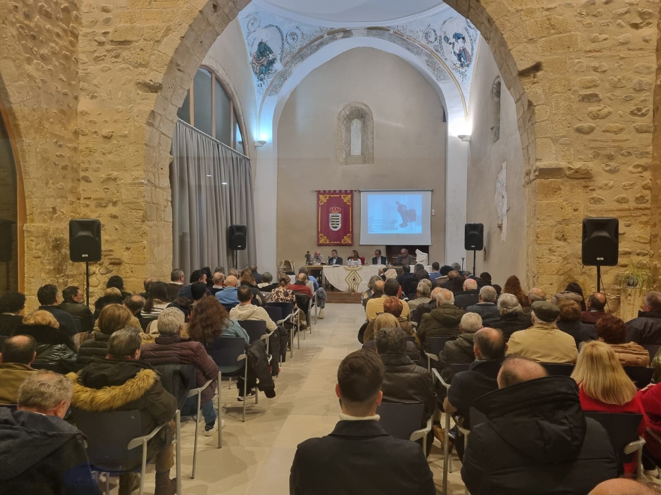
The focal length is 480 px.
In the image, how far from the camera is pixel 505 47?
5.38 meters

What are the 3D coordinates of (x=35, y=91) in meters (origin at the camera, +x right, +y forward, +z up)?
(-3.15, 5.15, 1.66)

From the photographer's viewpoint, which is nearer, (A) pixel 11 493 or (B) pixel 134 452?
(A) pixel 11 493

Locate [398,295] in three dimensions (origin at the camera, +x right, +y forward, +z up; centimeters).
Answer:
(86, 615, -62)

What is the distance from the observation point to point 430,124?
14266mm

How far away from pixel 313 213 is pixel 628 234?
10340 millimetres

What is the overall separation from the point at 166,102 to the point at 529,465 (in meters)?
5.71

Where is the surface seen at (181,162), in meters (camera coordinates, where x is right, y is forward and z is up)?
(-2.83, 9.20, 1.62)

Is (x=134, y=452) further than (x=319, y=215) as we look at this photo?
No

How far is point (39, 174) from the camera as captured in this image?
5223mm

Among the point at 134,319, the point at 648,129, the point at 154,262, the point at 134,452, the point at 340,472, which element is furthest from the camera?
the point at 154,262

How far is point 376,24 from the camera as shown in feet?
41.8

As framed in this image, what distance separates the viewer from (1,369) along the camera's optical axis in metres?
2.22

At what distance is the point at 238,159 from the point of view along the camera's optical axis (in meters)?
12.6

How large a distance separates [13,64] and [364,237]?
10.4 metres

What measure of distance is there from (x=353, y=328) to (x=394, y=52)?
9.24 meters

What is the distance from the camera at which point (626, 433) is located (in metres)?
2.08

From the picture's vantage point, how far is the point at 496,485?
1612mm

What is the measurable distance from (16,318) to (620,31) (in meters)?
6.17

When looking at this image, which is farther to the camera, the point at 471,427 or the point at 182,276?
the point at 182,276

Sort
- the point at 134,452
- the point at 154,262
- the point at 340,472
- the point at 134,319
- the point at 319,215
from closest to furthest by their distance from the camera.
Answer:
1. the point at 340,472
2. the point at 134,452
3. the point at 134,319
4. the point at 154,262
5. the point at 319,215

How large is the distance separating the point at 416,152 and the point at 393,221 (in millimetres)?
2188

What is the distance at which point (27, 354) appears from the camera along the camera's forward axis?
7.47 feet
